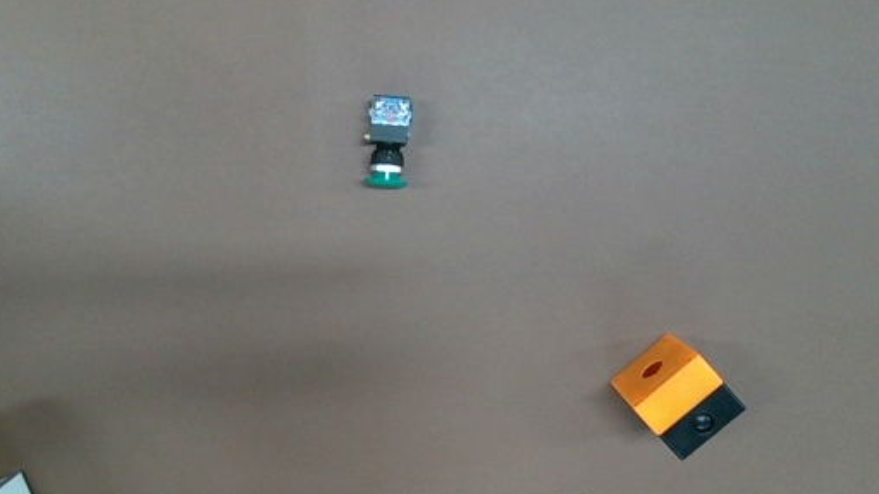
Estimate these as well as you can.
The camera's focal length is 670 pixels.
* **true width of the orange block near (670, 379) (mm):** 70
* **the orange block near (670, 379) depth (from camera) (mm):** 556
